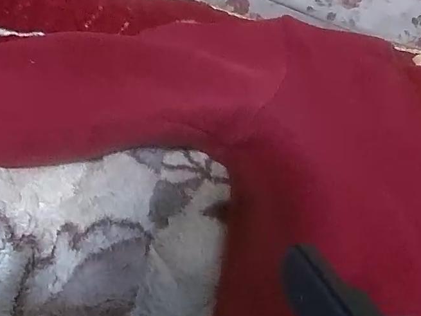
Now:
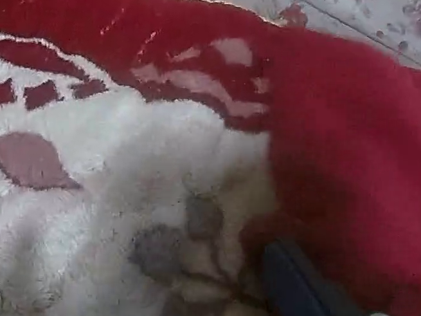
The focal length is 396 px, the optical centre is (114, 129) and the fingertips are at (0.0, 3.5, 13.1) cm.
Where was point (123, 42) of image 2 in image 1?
[103, 31]
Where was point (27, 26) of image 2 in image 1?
[26, 24]
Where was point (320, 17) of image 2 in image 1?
[258, 0]
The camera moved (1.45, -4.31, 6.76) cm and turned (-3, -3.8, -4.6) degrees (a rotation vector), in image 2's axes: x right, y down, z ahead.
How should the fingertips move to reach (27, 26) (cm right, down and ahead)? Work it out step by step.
In image 1: (26, 24)
Lens distortion: small
Corrected for the turn = (26, 24) rotated by (3, 3.8, 4.6) degrees = (62, -3)
Parallax in x = 62 - 27 = 35 px
Pixels from centre = 62 - 114 = -52 px
Depth = (focal length · move right - pixels from centre · move ahead) / parallax = (396 · 1.45 - (-52) · 6.76) / 35 = (574.2 - (-351.52)) / 35 = 925.72 / 35 = 26.4 cm
Right of the camera ≈ -6.1 cm
Down from the camera ≈ -7.2 cm
From the fingertips = (right, down, depth) - fingertips = (-6.1, -7.2, 26.4) - (0.0, 3.5, 13.1) = (-6.1, -10.7, 13.3) cm
Is that point where the fingertips would close? no
